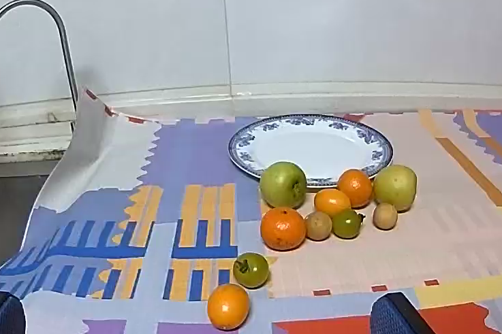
Query: Grasp planning: width of the round orange fruit at column 283, row 231?
Result: 4cm.
Query: Depth estimate for the round orange fruit at column 283, row 231, please.
Result: 37cm.
Query: The plate at column 325, row 145 or the yellow-green fruit at column 397, row 185: which one is nearer the camera?
Result: The yellow-green fruit.
